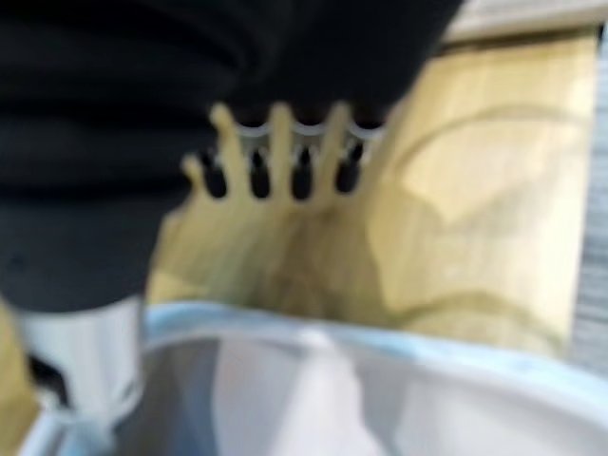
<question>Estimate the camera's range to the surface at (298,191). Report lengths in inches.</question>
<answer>6</answer>
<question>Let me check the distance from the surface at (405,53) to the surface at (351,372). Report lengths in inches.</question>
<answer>4</answer>
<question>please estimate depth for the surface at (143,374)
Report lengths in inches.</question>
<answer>5</answer>
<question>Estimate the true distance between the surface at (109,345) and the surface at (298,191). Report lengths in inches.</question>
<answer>4</answer>
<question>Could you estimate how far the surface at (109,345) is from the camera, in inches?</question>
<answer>3</answer>
